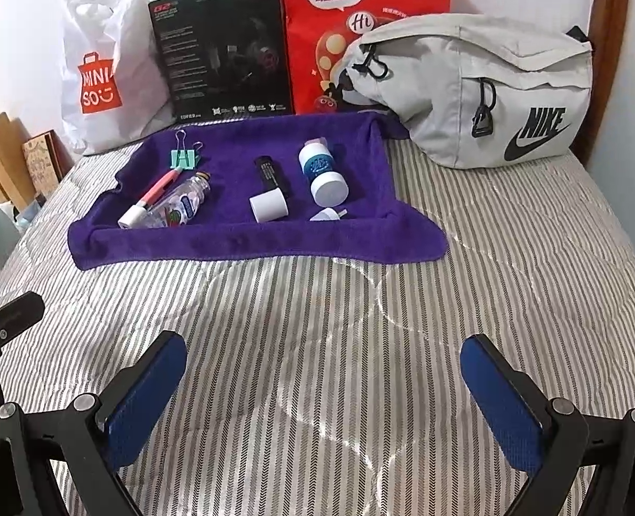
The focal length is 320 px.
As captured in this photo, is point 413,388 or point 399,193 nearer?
point 413,388

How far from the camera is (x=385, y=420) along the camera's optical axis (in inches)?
7.80

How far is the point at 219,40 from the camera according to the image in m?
0.382

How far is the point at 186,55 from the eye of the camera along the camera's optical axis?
1.312ft

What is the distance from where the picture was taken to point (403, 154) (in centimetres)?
39.0

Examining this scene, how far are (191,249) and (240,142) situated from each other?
19.7cm

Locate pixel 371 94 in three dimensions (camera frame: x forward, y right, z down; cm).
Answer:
(34.3, 6.4, -19.3)

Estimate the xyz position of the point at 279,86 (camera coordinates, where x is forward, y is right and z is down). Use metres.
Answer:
(0.441, -0.059, -0.262)

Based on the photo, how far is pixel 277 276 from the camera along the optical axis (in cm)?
28.5

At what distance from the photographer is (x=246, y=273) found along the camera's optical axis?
289mm

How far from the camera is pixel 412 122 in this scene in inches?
14.36

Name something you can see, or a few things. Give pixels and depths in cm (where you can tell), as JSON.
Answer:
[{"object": "clear plastic bottle", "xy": [179, 205]}, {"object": "green binder clip", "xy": [183, 157], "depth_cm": 39.3}, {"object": "grey waist bag", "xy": [480, 90], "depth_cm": 27.7}, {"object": "purple towel", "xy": [234, 247], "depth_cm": 28.8}, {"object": "white cap", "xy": [268, 206], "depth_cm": 30.4}, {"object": "black tube", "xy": [272, 175], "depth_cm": 35.3}]

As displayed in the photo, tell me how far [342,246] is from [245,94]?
33.2cm

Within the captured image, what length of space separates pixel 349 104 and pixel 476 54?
8.40 inches

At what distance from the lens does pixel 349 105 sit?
0.439 m

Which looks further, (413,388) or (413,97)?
(413,97)

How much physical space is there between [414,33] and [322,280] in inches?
10.67

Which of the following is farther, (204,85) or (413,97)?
(204,85)
